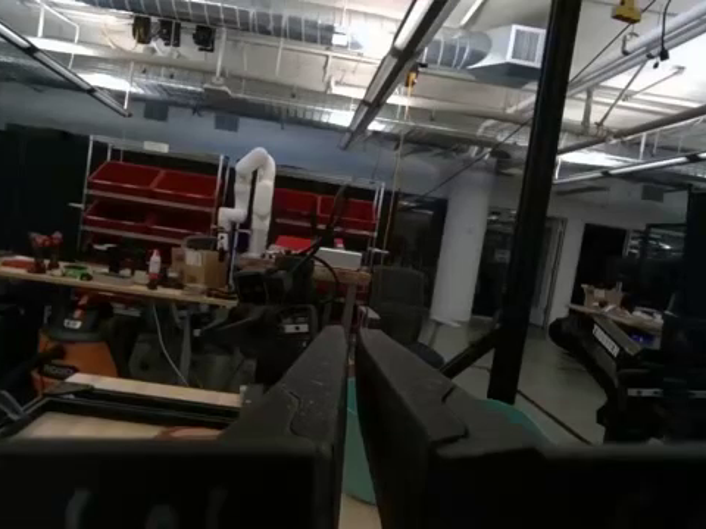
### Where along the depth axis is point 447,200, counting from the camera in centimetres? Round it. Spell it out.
five hundred seven centimetres

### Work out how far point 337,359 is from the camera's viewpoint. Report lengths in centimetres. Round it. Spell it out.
nine centimetres

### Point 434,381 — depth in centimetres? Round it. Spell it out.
eight centimetres

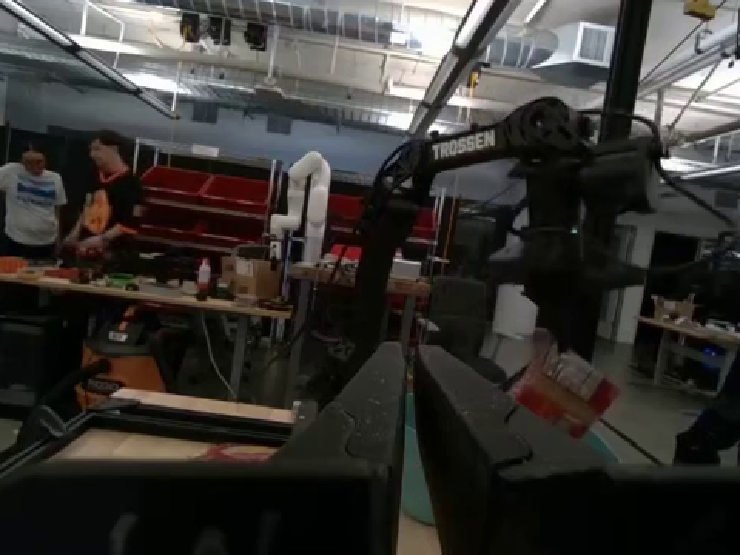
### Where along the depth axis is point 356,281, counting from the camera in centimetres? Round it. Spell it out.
seventy-four centimetres

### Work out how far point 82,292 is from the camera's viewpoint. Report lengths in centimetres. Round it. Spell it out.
two hundred seventy-six centimetres

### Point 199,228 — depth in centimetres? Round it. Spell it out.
three hundred sixty-four centimetres

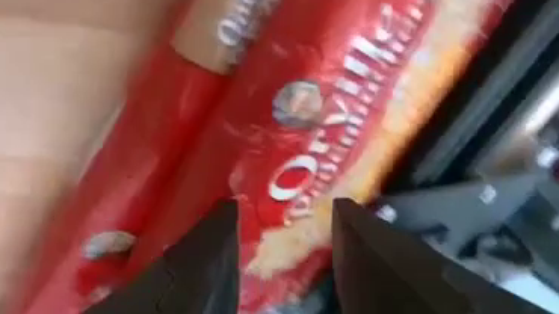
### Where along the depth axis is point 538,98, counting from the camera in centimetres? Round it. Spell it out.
twenty-three centimetres

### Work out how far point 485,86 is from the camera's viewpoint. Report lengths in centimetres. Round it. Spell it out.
twenty centimetres

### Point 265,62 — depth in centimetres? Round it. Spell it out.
eleven centimetres

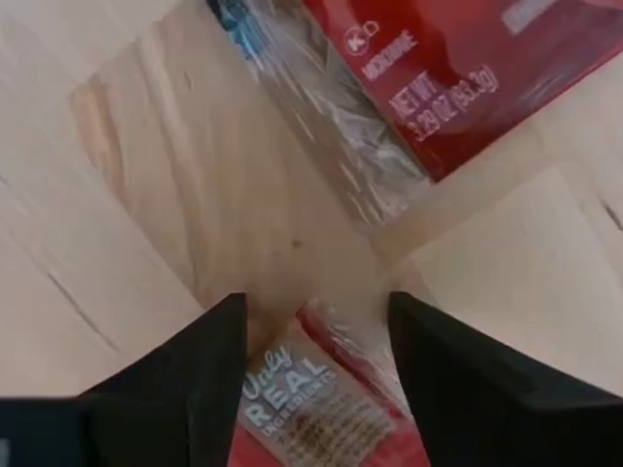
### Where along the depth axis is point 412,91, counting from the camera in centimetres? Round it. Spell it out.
nine centimetres

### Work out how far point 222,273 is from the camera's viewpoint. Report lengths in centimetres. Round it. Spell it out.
eleven centimetres

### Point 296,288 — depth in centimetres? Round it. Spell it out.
eleven centimetres

